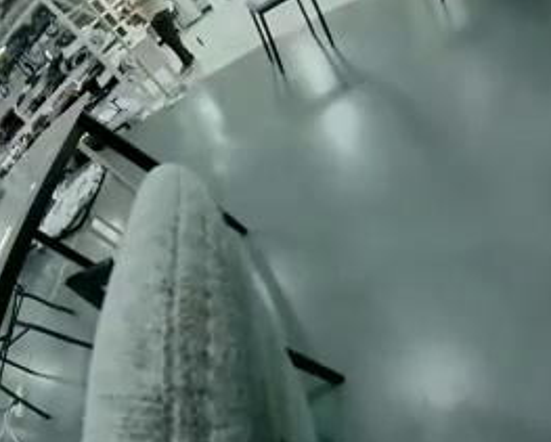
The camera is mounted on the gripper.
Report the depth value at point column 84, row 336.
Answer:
Approx. 4.1 ft.
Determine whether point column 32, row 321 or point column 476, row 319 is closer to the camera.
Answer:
Point column 476, row 319.
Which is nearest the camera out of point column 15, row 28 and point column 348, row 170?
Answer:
Point column 348, row 170.
